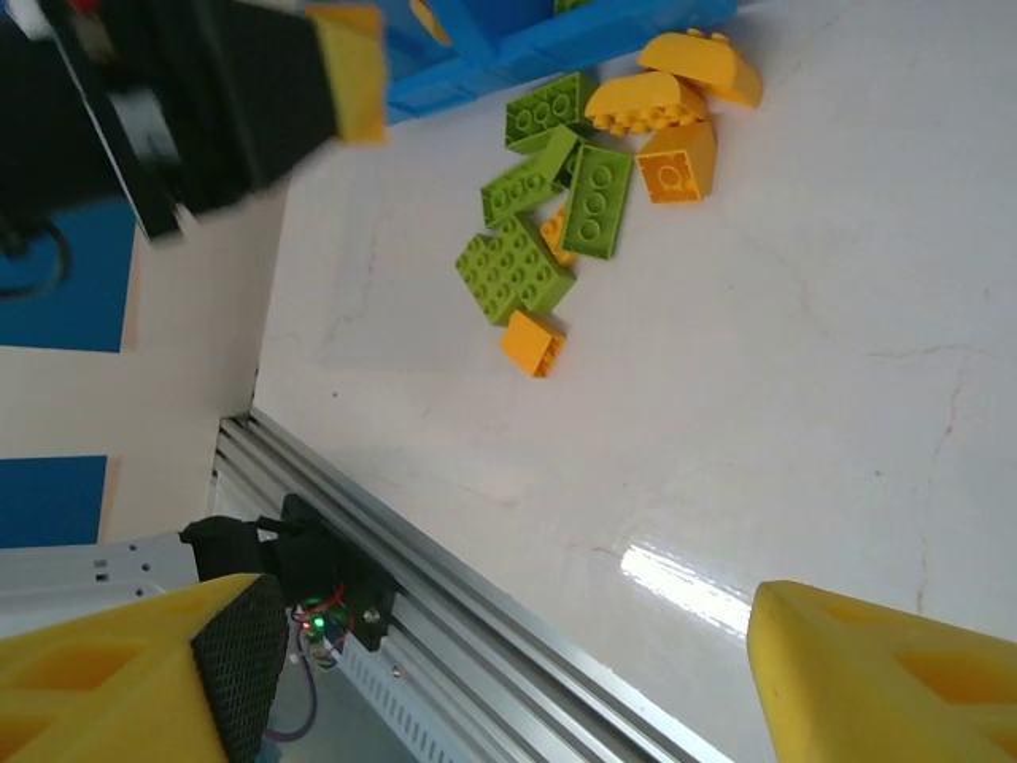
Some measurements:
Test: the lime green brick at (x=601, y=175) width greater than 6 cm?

no

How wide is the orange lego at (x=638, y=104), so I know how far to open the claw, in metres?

0.029 m

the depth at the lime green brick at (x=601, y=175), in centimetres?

37.7 cm

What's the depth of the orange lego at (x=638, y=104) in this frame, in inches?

13.4 in

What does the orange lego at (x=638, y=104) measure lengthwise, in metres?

0.062 m

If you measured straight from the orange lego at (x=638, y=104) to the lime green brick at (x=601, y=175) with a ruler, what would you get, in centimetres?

4.8 cm

